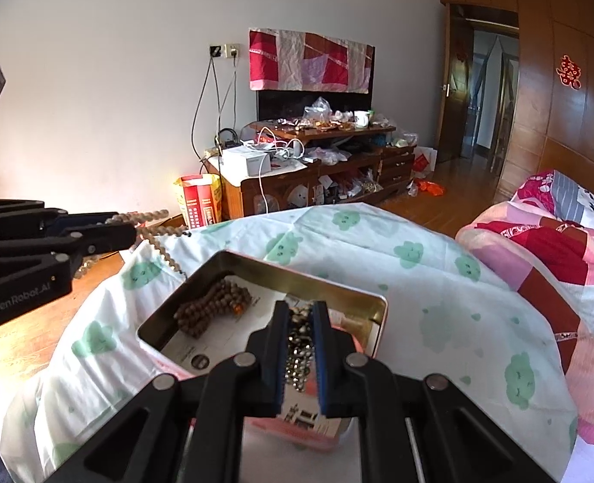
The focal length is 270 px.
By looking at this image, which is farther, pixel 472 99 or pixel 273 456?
pixel 472 99

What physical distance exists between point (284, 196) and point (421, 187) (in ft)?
4.54

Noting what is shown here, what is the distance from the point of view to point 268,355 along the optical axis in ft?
0.25

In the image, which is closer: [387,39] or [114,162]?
[114,162]

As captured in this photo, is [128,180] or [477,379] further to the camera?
[128,180]

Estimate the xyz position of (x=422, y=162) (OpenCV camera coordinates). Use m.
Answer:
(1.238, -0.783, 2.325)

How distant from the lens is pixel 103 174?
1.11 metres

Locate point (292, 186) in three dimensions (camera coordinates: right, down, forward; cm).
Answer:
(-2.3, -27.6, 132.1)

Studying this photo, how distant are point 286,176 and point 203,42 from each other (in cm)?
90.3

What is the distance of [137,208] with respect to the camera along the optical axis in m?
1.32

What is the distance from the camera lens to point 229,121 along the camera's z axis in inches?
54.55

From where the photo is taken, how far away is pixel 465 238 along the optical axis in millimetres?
621

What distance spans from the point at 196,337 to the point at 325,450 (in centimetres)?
16.9

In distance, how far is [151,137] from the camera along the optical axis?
1184mm

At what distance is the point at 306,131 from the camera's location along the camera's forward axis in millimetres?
1292

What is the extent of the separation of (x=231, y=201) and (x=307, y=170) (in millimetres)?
418

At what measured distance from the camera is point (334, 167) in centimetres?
143.0

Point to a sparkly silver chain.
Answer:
[297, 358]
